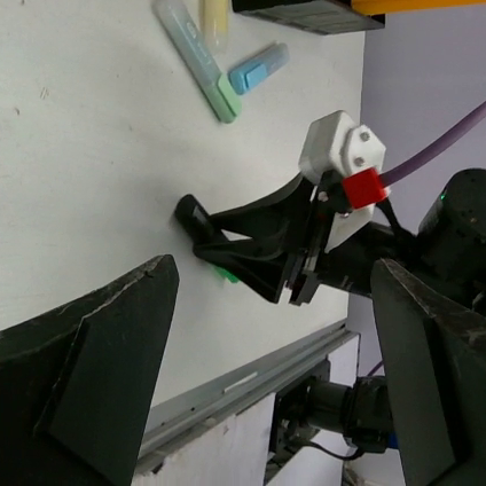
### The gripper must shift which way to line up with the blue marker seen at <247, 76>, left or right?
left

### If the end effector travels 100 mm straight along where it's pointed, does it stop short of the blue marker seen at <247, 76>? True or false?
true

